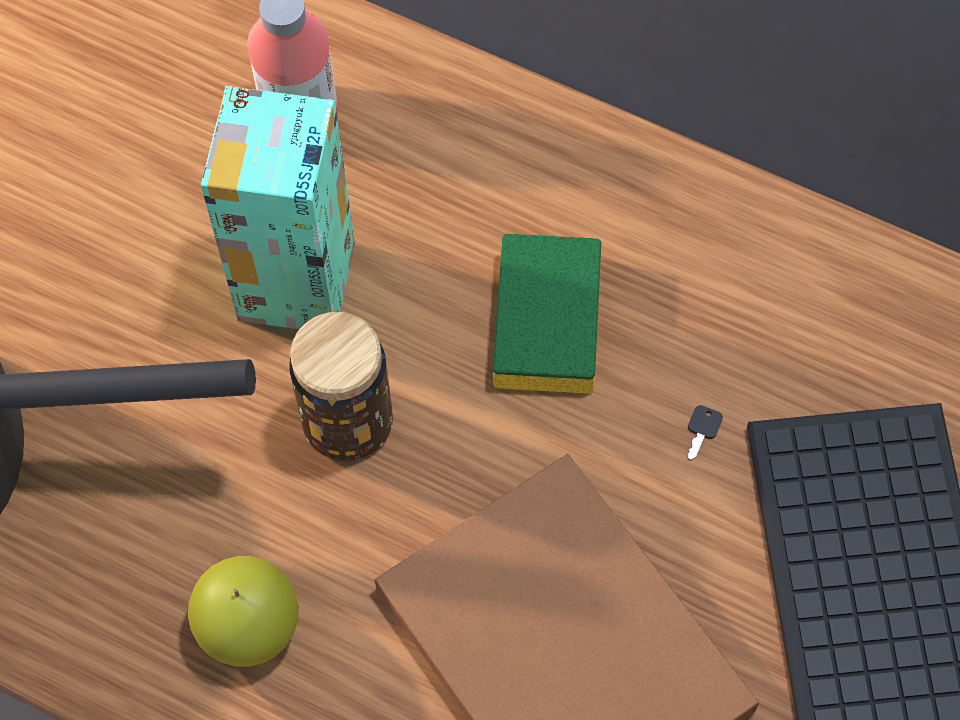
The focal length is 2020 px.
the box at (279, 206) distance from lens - 1.24 metres
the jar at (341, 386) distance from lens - 1.25 metres
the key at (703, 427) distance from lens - 1.35 metres
